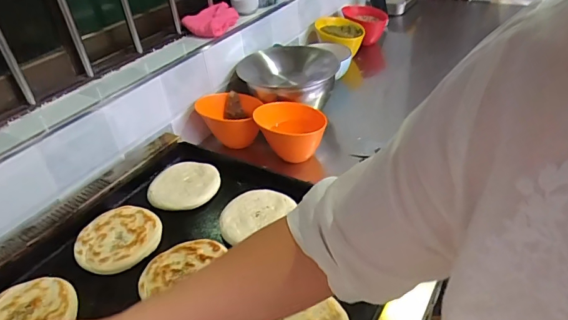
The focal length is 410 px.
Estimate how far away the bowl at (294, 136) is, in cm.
95.8
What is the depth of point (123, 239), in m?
0.623
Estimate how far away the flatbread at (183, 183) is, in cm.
73.2
